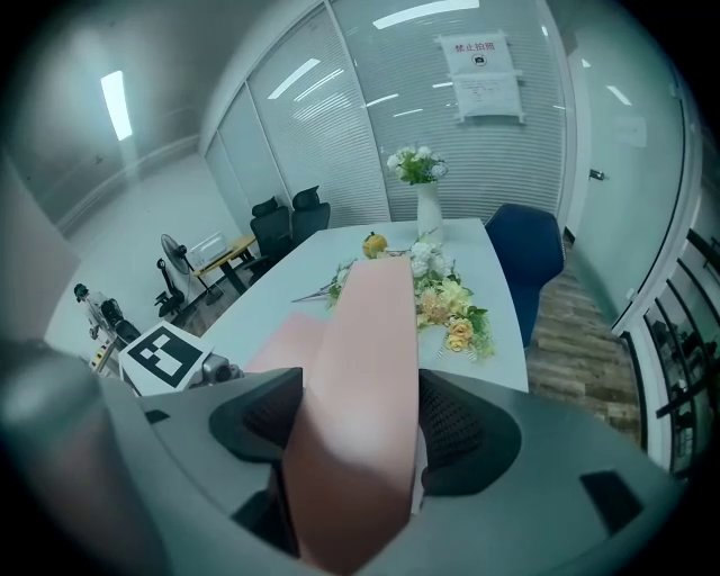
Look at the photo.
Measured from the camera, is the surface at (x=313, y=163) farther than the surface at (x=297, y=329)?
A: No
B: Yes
B

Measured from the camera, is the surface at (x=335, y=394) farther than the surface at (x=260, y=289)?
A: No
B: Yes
A

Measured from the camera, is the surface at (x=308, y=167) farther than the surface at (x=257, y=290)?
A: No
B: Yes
B

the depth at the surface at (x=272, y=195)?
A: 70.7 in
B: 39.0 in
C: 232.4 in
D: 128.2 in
A

